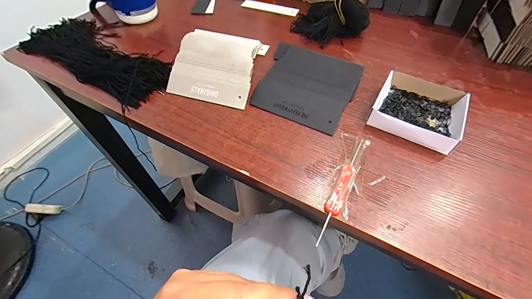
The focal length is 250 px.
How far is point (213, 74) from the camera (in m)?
0.39
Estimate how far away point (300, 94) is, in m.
0.36
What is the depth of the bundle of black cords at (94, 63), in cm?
42.5
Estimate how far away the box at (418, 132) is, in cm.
34.5
